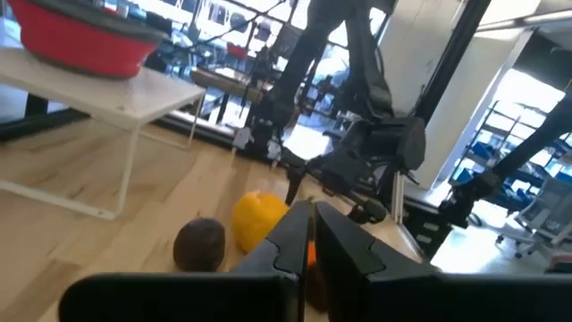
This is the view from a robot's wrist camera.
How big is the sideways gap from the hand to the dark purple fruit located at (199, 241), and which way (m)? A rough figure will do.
The left/right gap between the gripper fingers and the dark purple fruit located at (199, 241) measures 0.10 metres left.
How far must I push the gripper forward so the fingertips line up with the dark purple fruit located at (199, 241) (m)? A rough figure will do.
The dark purple fruit located at (199, 241) lies ahead of the gripper tips, along the gripper axis, by 0.16 metres.
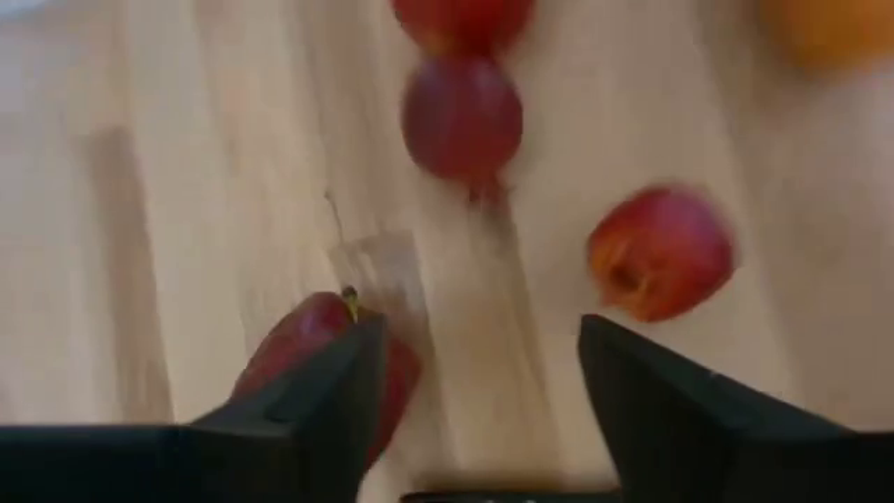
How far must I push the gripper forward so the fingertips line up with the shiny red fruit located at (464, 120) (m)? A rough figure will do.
The shiny red fruit located at (464, 120) lies ahead of the gripper tips, along the gripper axis, by 0.06 metres.
